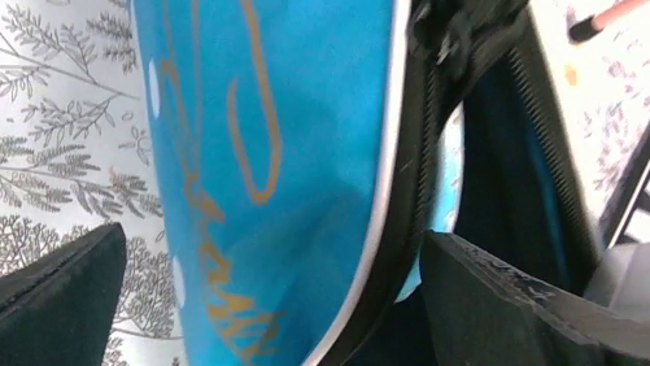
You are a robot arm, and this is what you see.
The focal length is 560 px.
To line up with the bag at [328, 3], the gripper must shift right.
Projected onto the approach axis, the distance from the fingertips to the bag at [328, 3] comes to 26 millimeters.
